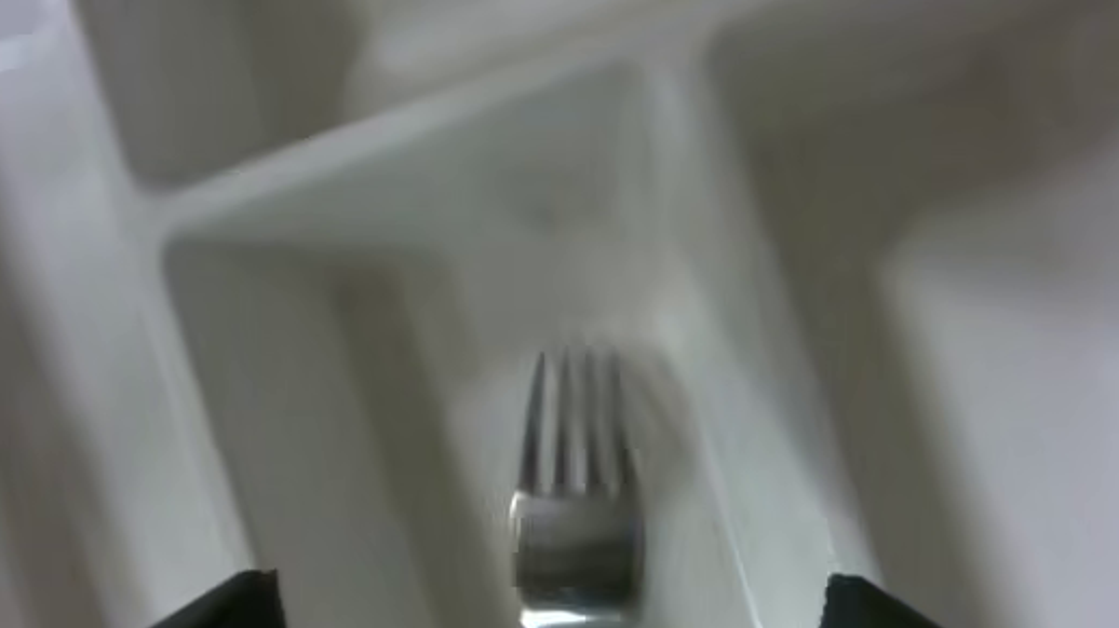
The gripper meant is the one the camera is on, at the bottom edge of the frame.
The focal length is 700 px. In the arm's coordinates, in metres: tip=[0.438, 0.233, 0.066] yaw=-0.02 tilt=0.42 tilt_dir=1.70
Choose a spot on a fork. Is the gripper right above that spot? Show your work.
Fork: at (573, 531)
Where the gripper would land: (561, 514)
Gap right in the image ≈ 0.003 m
Gap up in the image ≈ -0.004 m
Image right, in the arm's axes = (cos(yaw), sin(yaw)) = (cos(-0.02), sin(-0.02)) = (1.000, -0.020)
Image up, in the arm's axes = (-sin(yaw), cos(yaw)) = (0.020, 1.000)
Move = gap right × image right + gap up × image up = 0.003 × (1.000, -0.020) + (-0.004) × (0.020, 1.000) = (0.003, -0.004) m
Goal = tip + move = (0.438, 0.233) + (0.003, -0.004) = (0.441, 0.229) m
Length of the move = √(0.003² + (-0.004)²) = 0.005 m
Lined up (within 0.02 m)? 0.005 < 0.02, so yes
